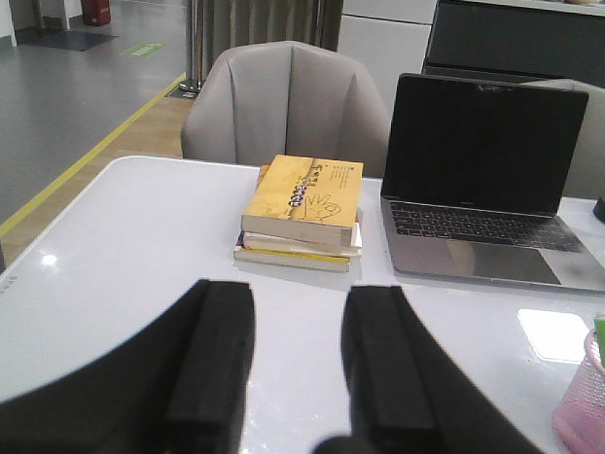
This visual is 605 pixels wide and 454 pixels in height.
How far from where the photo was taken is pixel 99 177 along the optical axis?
795 mm

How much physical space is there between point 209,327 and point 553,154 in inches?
31.96

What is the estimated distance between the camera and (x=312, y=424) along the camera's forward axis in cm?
43.4

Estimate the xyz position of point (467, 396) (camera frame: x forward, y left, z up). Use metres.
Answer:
(0.078, -0.026, -0.027)

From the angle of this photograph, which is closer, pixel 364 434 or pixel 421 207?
pixel 364 434

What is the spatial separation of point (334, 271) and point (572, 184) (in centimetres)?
71.3

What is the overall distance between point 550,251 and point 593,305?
0.109 m

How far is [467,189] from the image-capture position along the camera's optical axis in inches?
31.44

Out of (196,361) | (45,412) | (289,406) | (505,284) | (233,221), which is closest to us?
(45,412)

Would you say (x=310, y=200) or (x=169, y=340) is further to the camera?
(x=310, y=200)

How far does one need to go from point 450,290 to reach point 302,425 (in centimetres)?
28.3

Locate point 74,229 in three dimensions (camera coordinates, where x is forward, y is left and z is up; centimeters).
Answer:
(65.9, 31.2, -0.4)

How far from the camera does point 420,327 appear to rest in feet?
0.321

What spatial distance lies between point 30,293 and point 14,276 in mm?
41

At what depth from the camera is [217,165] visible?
87.5cm

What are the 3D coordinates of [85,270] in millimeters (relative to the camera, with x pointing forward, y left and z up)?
(587, 264, -53)

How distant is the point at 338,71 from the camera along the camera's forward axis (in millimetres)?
1091

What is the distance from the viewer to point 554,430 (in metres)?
0.451

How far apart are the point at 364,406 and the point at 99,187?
77.0 cm

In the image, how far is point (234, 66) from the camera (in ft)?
3.479

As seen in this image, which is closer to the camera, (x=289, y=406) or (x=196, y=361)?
(x=196, y=361)

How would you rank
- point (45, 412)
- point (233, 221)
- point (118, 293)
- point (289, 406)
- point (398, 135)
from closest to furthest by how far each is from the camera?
point (45, 412), point (289, 406), point (118, 293), point (233, 221), point (398, 135)

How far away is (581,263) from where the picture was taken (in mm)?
685
